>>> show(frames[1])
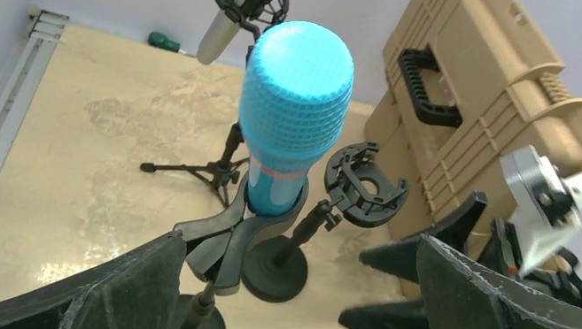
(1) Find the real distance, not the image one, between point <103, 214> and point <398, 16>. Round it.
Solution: It's about 26 inches.
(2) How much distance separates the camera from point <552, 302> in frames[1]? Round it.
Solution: Estimated at 3 inches.
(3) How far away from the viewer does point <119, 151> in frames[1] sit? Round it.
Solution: The camera is 24 inches from point <119, 151> in frames[1].
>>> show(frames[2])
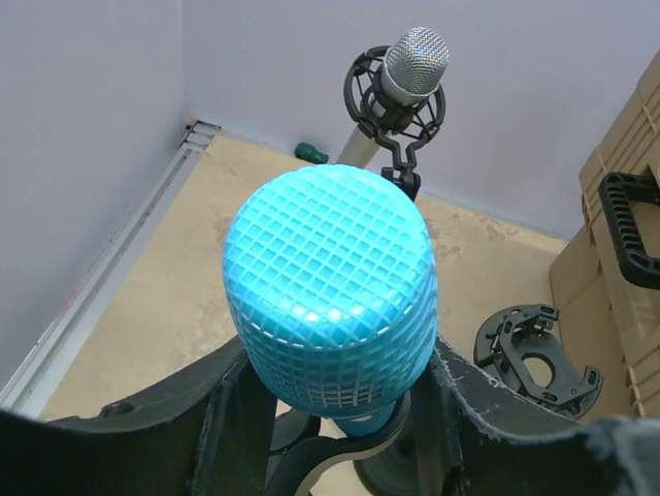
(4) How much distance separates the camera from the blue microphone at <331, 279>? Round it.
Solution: It's roughly 3 inches from the lens.
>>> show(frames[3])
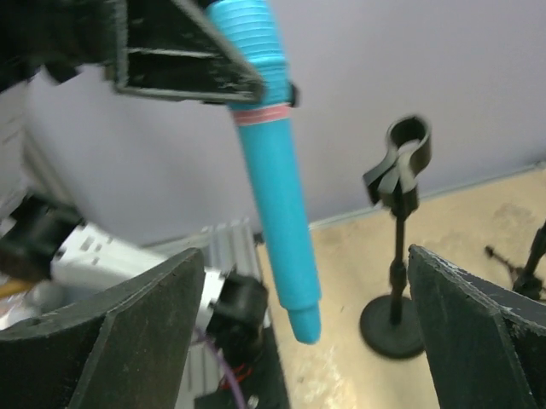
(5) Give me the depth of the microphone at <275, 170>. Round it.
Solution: Around 9 inches.
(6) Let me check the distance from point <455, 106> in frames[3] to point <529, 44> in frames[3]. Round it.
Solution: It's about 7 inches.
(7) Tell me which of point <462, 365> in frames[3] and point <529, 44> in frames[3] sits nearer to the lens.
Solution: Point <462, 365> in frames[3] is nearer the lens.
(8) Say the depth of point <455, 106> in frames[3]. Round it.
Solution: It's 28 inches away.
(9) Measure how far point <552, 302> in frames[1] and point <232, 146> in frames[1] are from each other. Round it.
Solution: It's about 19 inches.
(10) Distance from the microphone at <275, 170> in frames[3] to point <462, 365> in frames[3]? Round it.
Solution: I'd say 6 inches.
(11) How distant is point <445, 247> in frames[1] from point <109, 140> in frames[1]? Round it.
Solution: I'd say 24 inches.
